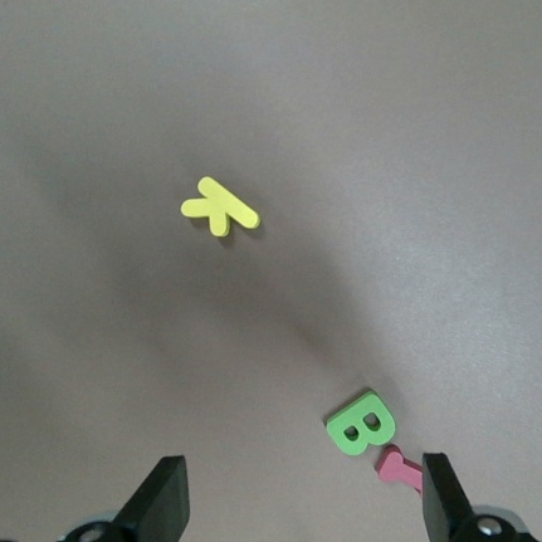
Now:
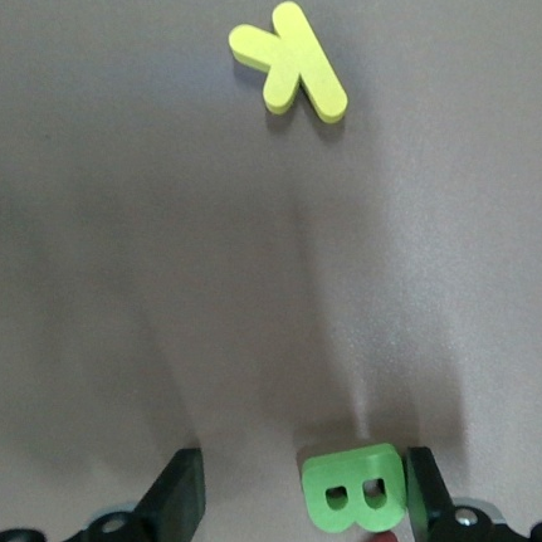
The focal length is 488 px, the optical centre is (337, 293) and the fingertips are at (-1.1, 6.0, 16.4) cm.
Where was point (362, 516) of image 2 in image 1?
[371, 438]
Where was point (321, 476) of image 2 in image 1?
[338, 424]
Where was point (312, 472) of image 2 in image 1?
[332, 424]
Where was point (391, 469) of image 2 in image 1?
[376, 405]
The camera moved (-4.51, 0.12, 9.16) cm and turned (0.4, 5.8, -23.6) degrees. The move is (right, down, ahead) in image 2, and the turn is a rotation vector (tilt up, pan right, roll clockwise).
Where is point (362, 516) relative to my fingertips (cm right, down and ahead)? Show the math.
Same point in image 1: (371, 438)
Lens distortion: small
Without the rotation = (371, 438) rotated by (-0.4, -5.8, 23.6) degrees = (261, 434)
Parallax in x = 261 - 362 = -101 px
Pixels from centre = 261 - 337 = -76 px
Depth = (focal length · move right - pixels from centre · move ahead) / parallax = (488 · (-4.51) - (-76) · 9.16) / (-101) = (-2200.88 - (-696.16)) / (-101) = -1504.72 / (-101) = 14.9 cm
Right of the camera = (x - centre x) · depth / focal length = (362 - 337) · 14.9 / 488 = 0.8 cm
Down from the camera = (y - centre y) · depth / focal length = (516 - 293) · 14.9 / 488 = 6.8 cm
Offset = (right, down, depth) - fingertips = (0.8, 6.8, 14.9) - (-1.1, 6.0, 16.4) = (1.9, 0.8, -1.5) cm
Is that point where the fingertips would close? yes
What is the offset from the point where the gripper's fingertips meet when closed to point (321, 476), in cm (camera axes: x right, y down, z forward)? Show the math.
Same point in image 1: (338, 424)
Lens distortion: small
Without the rotation = (338, 424) rotated by (-0.4, -5.8, 23.6) degrees = (236, 408)
Parallax in x = 236 - 321 = -85 px
Pixels from centre = 236 - 337 = -101 px
Depth = (focal length · move right - pixels from centre · move ahead) / parallax = (488 · (-4.51) - (-101) · 9.16) / (-85) = (-2200.88 - (-925.16)) / (-85) = -1275.72 / (-85) = 15.0 cm
Right of the camera = (x - centre x) · depth / focal length = (321 - 337) · 15.0 / 488 = -0.5 cm
Down from the camera = (y - centre y) · depth / focal length = (476 - 293) · 15.0 / 488 = 5.6 cm
Offset = (right, down, depth) - fingertips = (-0.5, 5.6, 15.0) - (-1.1, 6.0, 16.4) = (0.6, -0.4, -1.4) cm
Is that point where the fingertips would close? yes
